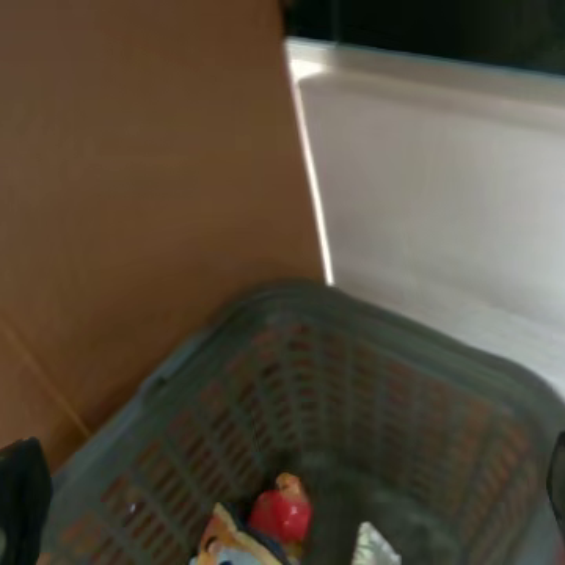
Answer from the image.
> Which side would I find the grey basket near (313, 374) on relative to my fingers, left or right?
Right
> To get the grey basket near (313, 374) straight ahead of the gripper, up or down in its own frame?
Down
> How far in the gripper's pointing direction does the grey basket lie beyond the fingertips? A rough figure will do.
~37 centimeters
